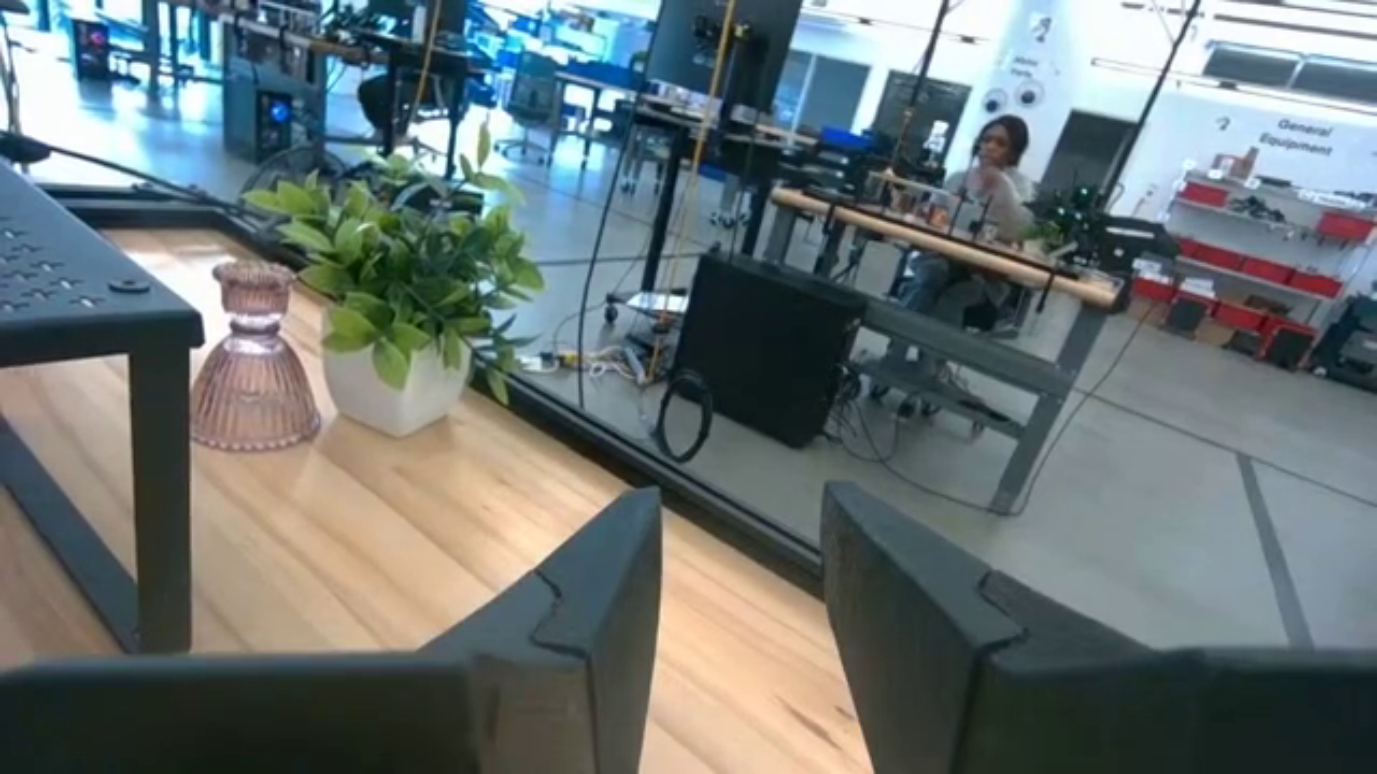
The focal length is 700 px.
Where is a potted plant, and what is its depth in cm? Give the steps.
Position in the image: (418, 269)
Edges: (374, 176), (451, 402)
Size in pixels = √((451 − 374)² + (402 − 176)²) = 239 px
Actual size ≈ 14.3 cm
Distance from the camera = focal length × actual size / size in pixels = 700 × 14.3 / 239 = 41.9 cm
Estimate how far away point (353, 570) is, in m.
0.323
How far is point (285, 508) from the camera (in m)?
0.350
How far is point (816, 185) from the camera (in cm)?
280.9
